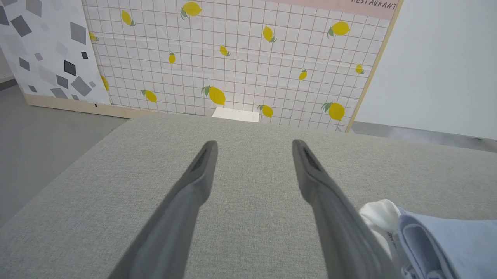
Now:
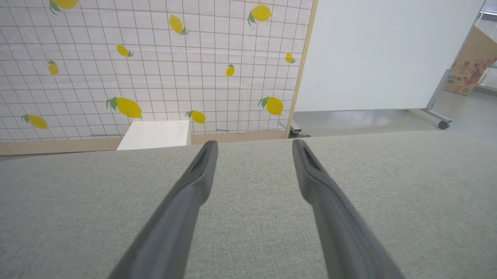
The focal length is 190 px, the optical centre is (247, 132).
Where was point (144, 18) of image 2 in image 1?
[244, 27]
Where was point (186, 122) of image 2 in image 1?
[256, 114]
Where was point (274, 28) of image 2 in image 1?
[349, 41]
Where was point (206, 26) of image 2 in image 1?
[291, 36]
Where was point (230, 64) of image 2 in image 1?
[304, 69]
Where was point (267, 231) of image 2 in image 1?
[341, 175]
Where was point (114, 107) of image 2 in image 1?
[206, 94]
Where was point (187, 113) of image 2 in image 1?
[259, 106]
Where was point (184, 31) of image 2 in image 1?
[272, 40]
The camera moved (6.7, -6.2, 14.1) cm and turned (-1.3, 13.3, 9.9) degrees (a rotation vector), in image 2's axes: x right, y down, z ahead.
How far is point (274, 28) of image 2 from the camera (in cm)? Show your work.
Same point in image 1: (349, 41)
Lens distortion: small
With the camera's turn undone = (349, 41) rotated by (1.3, -13.3, -9.9) degrees = (283, 32)
Disparity in x = 283 − 274 = 9 px, too small to triangulate
Estimated depth ≈ 68.4 cm
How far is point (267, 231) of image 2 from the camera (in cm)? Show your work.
Same point in image 1: (341, 175)
Lens distortion: small
With the camera's turn undone = (341, 175) rotated by (1.3, -13.3, -9.9) degrees = (296, 155)
Disparity in y = 155 − 231 = -76 px
Pixels from centre = 155 − 132 = 23 px
Depth = (focal length × move down − pixels from centre × move ahead) / disparity = (190 × (-6.2) − 23 × 14.1) / (-76) = (-1178 − 324.3) / (-76) = -1502.3 / (-76) = 19.8 cm
